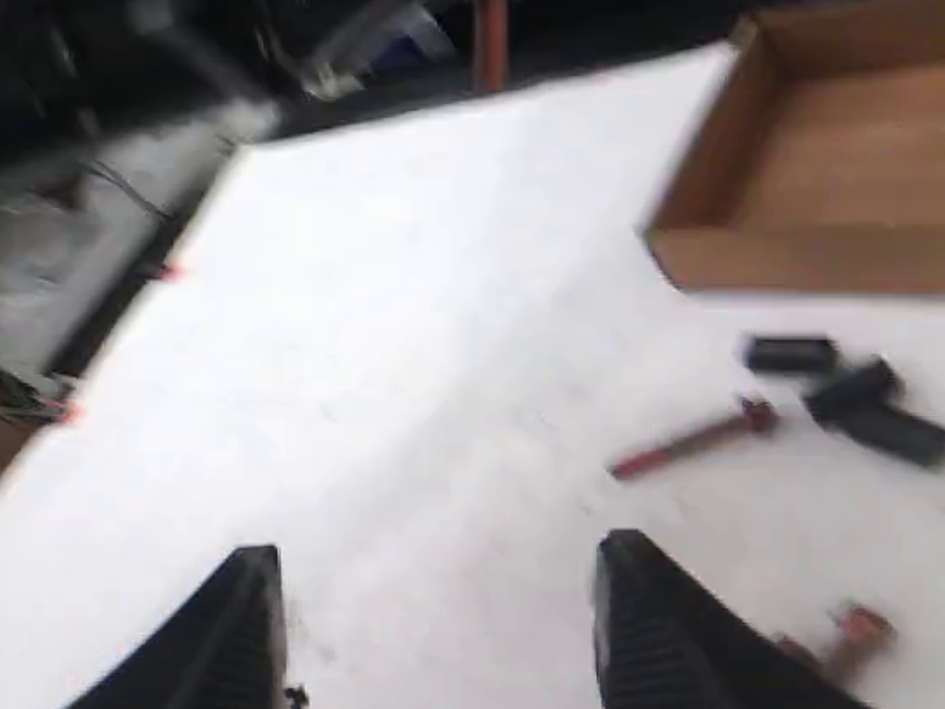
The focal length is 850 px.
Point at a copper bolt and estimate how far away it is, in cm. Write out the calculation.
Location: (756, 416)
Opposite edges: (624, 459), (773, 410)
Size in the image = √((773 - 624)² + (459 - 410)²) = 157 px
Actual size ≈ 6.6 cm
Depth = focal length × actual size / size in the image = 850 × 6.6 / 157 = 35.7 cm
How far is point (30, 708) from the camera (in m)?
0.530
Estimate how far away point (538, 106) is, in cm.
58.1
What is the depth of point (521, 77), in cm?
63.7
